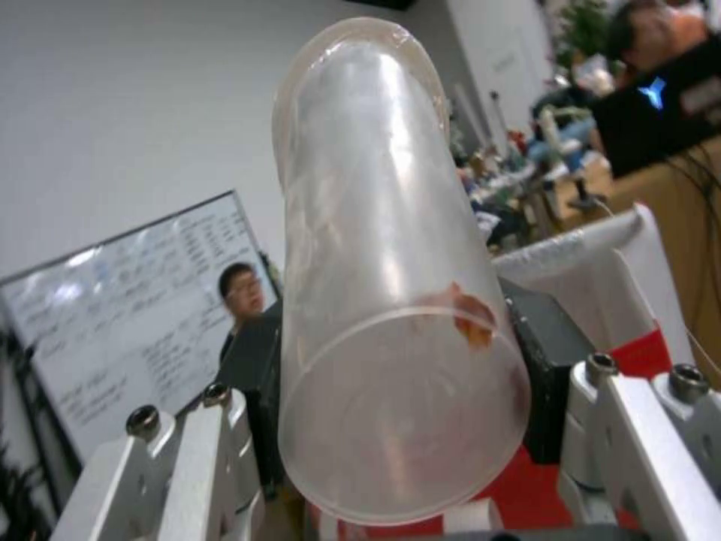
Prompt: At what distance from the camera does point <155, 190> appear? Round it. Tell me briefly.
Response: About 228 centimeters from the camera.

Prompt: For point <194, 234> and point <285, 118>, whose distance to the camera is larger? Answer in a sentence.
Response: My answer is point <194, 234>.

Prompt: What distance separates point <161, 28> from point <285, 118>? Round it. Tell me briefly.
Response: Approximately 298 centimeters.

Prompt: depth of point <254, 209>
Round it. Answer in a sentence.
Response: It's 279 centimeters away.

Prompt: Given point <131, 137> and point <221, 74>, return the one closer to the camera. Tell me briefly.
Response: Looks like point <131, 137>.

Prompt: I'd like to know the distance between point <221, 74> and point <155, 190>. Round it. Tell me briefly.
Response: Somewhere around 96 centimeters.

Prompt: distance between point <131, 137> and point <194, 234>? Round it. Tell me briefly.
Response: Somewhere around 56 centimeters.

